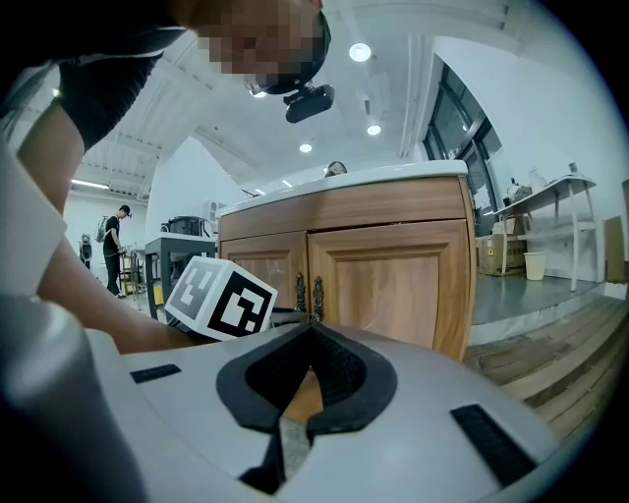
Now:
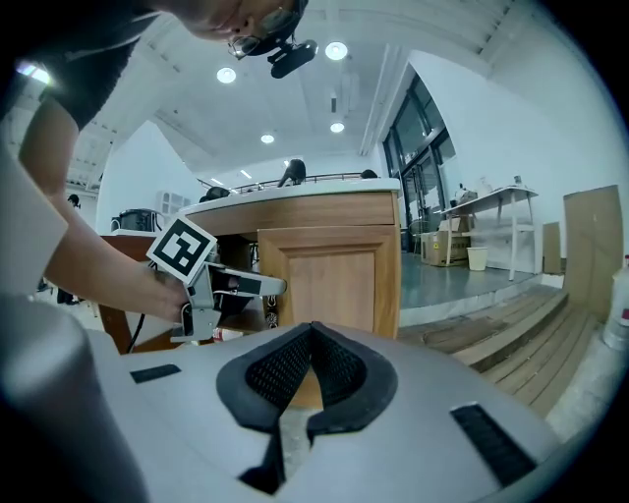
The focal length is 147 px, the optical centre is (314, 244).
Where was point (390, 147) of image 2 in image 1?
[431, 146]
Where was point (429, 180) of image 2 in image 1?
[477, 178]
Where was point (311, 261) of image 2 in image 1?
[360, 266]
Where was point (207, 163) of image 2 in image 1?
[251, 175]
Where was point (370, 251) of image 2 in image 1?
[433, 254]
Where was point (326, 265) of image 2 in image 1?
[380, 271]
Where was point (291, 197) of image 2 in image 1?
[336, 189]
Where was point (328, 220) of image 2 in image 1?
[382, 215]
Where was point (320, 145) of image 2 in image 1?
[359, 150]
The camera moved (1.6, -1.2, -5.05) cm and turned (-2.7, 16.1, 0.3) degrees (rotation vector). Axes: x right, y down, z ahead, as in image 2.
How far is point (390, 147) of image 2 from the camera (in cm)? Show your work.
In image 1: (431, 146)
Lens distortion: too large to triangulate
Depth ≈ 484.3 cm
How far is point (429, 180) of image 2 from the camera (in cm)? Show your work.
In image 1: (477, 178)
Lens distortion: too large to triangulate
Depth ≈ 297.5 cm
